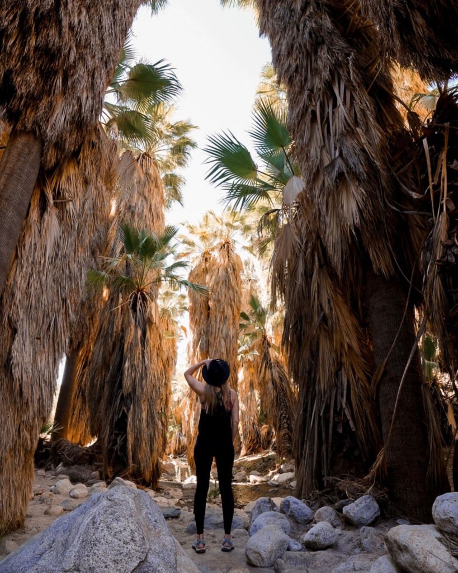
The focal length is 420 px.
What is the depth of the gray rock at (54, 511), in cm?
590.2
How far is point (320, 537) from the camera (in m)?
4.043
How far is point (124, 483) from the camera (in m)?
4.254
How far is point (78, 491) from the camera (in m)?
7.277
